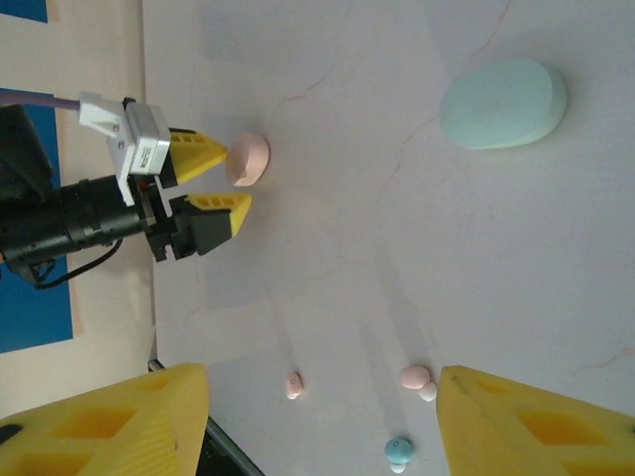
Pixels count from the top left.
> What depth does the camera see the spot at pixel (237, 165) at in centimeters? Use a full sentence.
The z-distance from the camera to the spot at pixel (237, 165) is 40.1 centimetres.
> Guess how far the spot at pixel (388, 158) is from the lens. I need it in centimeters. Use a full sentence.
Measured from the camera, the spot at pixel (388, 158) is 28.3 centimetres away.
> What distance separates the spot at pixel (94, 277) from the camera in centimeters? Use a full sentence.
Along the camera's viewing axis, the spot at pixel (94, 277) is 71.3 centimetres out.
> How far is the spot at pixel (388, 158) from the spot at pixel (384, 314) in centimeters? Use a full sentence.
Measured point to point, the spot at pixel (388, 158) and the spot at pixel (384, 314) are 11.4 centimetres apart.
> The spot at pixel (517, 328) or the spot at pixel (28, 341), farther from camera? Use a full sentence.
Of the two, the spot at pixel (517, 328) and the spot at pixel (28, 341), the farther is the spot at pixel (28, 341).
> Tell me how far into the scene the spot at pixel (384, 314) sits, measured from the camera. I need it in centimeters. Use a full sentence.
From where the picture was taken, the spot at pixel (384, 314) is about 29.7 centimetres away.
